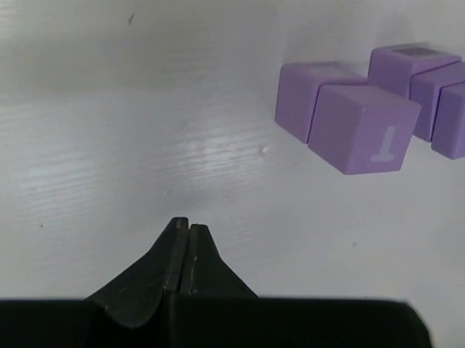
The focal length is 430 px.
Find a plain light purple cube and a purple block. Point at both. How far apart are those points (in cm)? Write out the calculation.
Plain light purple cube: pixel (301, 81), depth ≈ 19.3 cm
Purple block: pixel (427, 85), depth ≈ 19.0 cm
Offset across the image ≈ 5.6 cm
Depth offset = 19.3 - 19.0 = 0.3 cm
Straight-line distance = sqrt(offset across the image^2 + depth offset^2) = sqrt(5.6^2 + 0.3^2) = 5.6 cm
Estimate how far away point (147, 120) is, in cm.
19.7
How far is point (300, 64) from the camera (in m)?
0.206
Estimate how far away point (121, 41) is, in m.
0.177
